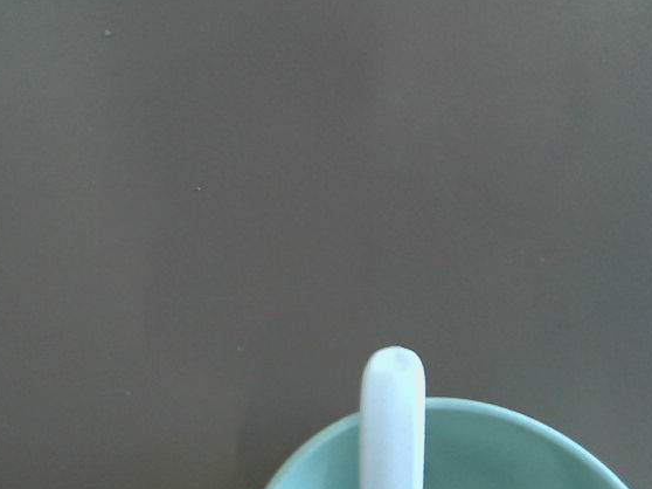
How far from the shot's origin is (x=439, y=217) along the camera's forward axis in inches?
8.85

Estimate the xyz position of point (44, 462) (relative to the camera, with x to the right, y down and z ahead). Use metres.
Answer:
(-0.134, 0.104, 0.258)

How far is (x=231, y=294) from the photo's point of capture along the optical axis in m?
0.244

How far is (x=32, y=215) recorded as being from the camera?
27.4 centimetres

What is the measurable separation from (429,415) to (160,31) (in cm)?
21.7

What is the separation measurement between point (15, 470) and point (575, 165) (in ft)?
0.951

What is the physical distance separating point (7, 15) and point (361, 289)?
0.781ft

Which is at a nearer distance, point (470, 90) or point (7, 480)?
point (470, 90)

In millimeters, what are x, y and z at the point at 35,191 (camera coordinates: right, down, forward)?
(-145, -27, 275)

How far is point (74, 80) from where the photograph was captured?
0.905 ft

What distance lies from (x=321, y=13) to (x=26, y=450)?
249 mm

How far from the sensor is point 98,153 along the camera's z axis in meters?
0.268

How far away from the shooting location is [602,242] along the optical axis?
0.209 m

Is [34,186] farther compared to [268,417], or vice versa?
[34,186]

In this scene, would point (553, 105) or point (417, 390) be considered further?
point (553, 105)

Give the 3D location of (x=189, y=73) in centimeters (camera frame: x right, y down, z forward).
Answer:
(-6.5, -8.1, 26.0)

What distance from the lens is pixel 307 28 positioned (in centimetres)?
24.8

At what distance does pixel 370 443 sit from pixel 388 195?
0.115 metres

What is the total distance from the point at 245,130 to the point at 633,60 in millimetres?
165

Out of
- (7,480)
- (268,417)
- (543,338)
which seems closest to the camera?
(543,338)

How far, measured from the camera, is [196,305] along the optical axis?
247 mm

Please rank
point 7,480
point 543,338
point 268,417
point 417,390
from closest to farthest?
point 417,390, point 543,338, point 268,417, point 7,480

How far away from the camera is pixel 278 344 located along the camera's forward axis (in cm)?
23.6
